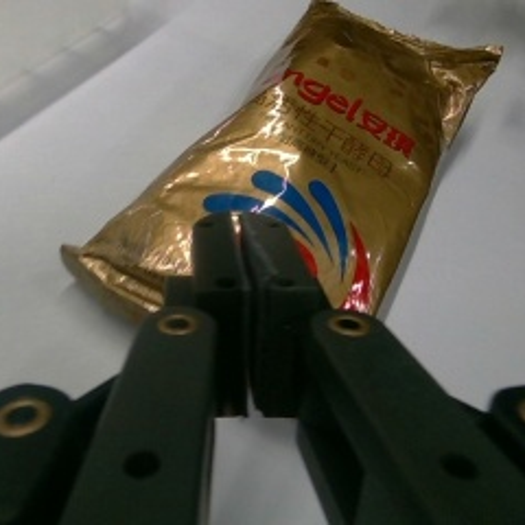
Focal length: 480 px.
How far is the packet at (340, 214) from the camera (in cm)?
16.2
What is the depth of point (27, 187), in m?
0.18
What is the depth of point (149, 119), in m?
0.21
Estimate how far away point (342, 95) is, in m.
0.17
